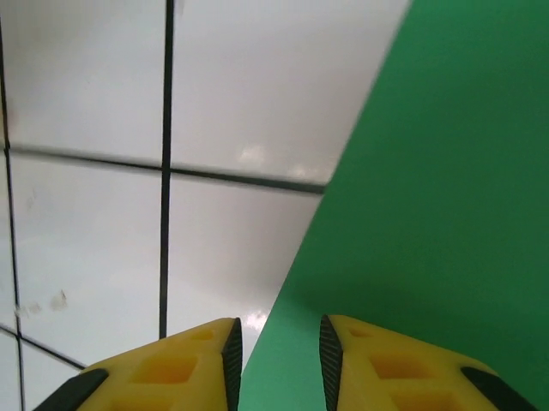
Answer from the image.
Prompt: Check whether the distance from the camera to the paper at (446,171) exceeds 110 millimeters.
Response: No

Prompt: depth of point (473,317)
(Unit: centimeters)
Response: Around 8.8 centimeters.

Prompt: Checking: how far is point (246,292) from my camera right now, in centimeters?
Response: Looks like 11.6 centimeters.

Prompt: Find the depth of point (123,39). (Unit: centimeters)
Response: 12.5 centimeters or so.

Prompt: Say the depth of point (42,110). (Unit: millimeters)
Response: 149 millimeters.

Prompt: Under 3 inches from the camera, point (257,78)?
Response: No

